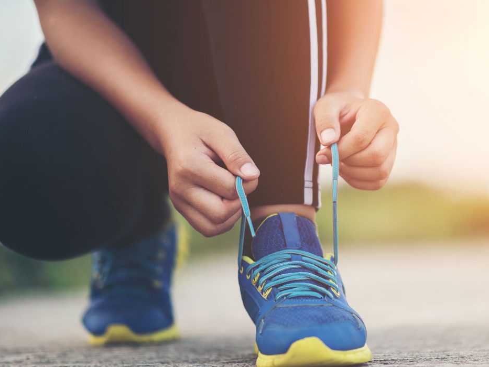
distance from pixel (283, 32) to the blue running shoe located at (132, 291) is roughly 36 cm
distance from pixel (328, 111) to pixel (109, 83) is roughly 22 cm
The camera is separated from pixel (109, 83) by 83 cm.
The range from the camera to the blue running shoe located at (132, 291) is 99 cm.
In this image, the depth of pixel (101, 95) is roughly 87 cm.
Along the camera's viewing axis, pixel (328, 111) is 75 cm out.
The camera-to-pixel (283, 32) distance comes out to 79 cm.
